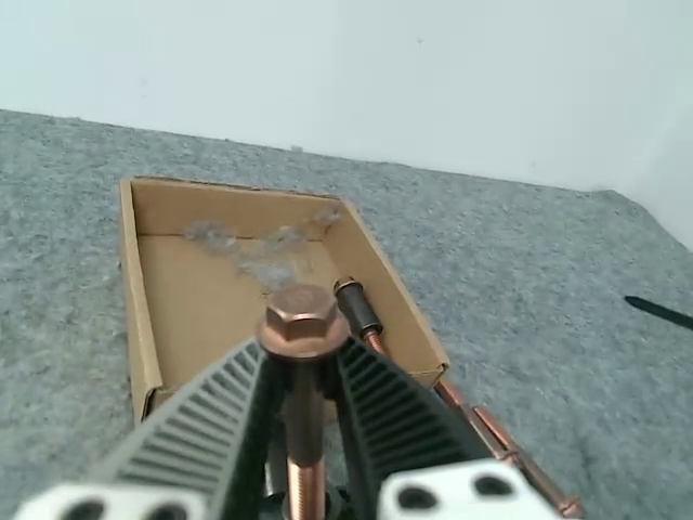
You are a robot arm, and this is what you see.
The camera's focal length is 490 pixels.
| point 261,355 distance to camera | 10.7 cm |
| camera depth of the copper bolt located at 299,320 | 10.5 cm |
| estimated depth of point 282,401 | 11.5 cm |
| camera range to point 272,333 | 11.0 cm |
| more remote of point 439,502 and point 305,393 | point 305,393 |
| farther one between point 485,483 and point 353,394 | point 353,394 |
